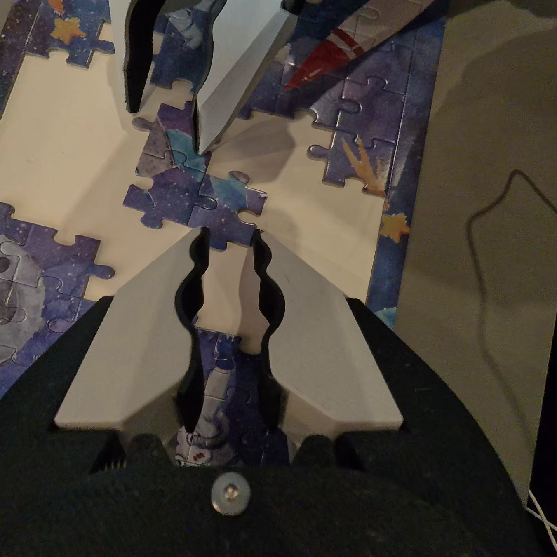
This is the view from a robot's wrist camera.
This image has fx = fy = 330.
Find the distance between the spot at (223, 360) and the spot at (423, 499). Measure in inches.
Answer: Looks like 4.0 inches.
Which lies at the greater depth: the spot at (530, 172) or the spot at (75, 235)?
Answer: The spot at (530, 172) lies farther out.
The spot at (125, 35) from the spot at (75, 235), distance, in inches?
Answer: About 3.3 inches, straight-line.
Is the spot at (292, 279) farther from the camera than the spot at (223, 360)? Write 1 for yes and 0 for no.
Answer: 0
Could you tell me how far apart the spot at (292, 279) and the spot at (351, 281) really are, in inches?
Answer: I get 2.5 inches.
From the camera, how far is the spot at (423, 499), in inches?
Answer: About 2.3 inches from the camera.
The spot at (351, 281) — depth, in inches?
Answer: Depth: 6.3 inches.
How far away from the viewer does the spot at (125, 35) sit, in inches?
Answer: It's about 4.8 inches away.
